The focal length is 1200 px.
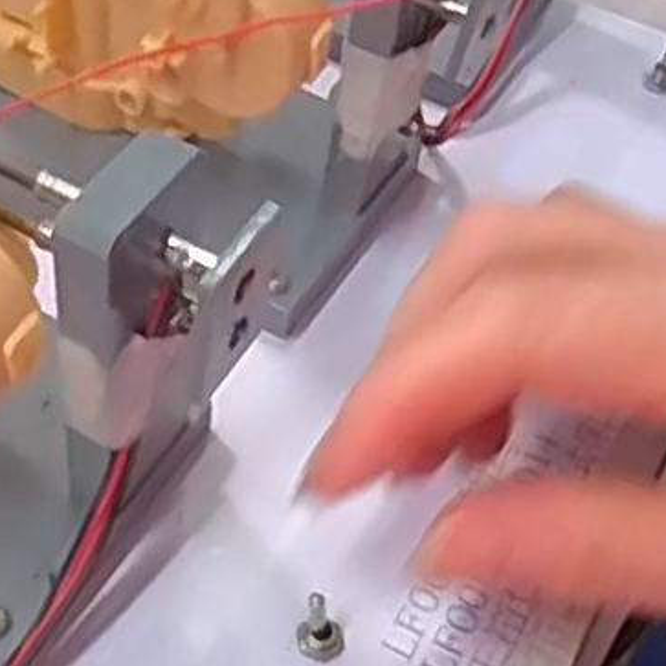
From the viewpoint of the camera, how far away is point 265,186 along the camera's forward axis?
0.29 meters

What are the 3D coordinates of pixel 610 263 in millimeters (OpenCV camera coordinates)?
(46, -12, 205)

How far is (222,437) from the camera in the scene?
251 millimetres

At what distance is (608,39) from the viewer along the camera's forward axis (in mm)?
362

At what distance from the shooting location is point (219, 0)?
24.1 centimetres

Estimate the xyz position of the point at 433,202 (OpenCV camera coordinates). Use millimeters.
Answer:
(25, -33, 306)

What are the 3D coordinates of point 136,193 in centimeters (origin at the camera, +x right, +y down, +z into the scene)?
(-2.9, -2.0, 17.4)

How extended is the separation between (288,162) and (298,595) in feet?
0.37

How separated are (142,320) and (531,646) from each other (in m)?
0.10

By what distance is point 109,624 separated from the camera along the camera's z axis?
8.59 inches

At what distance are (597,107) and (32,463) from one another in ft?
0.63

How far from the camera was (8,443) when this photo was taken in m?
0.23

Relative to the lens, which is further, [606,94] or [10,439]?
[606,94]

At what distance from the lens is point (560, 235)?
0.693 ft

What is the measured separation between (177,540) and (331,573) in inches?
1.21

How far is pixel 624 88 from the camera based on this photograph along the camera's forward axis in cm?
34.8

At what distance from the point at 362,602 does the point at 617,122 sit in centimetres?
17.0

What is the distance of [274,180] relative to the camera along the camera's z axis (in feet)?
0.95
